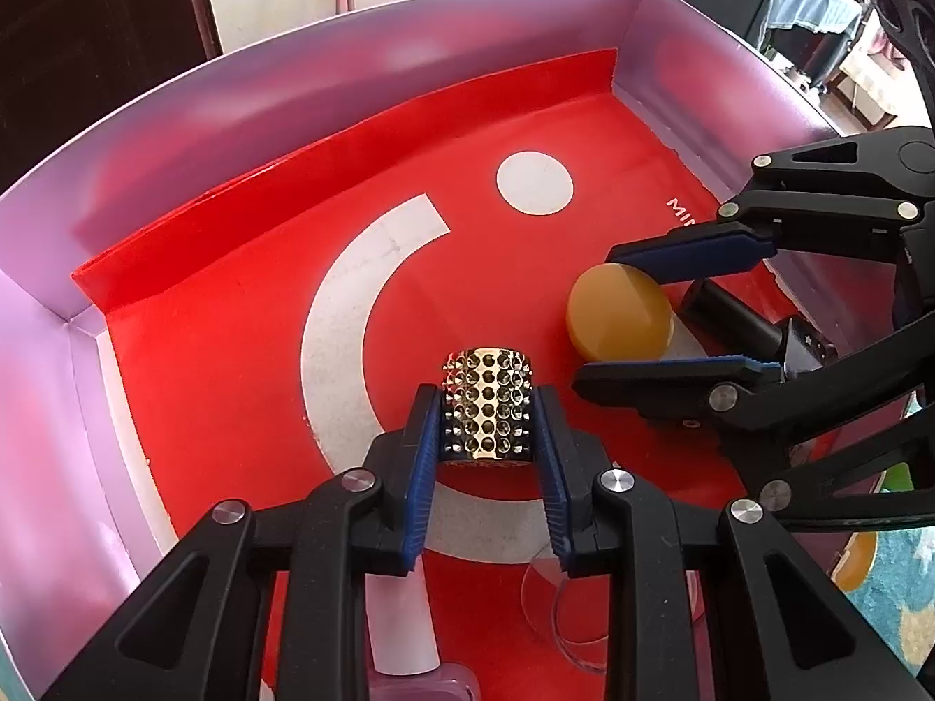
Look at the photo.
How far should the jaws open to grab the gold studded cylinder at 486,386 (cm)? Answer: ~2.2 cm
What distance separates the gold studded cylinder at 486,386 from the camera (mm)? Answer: ~108 mm
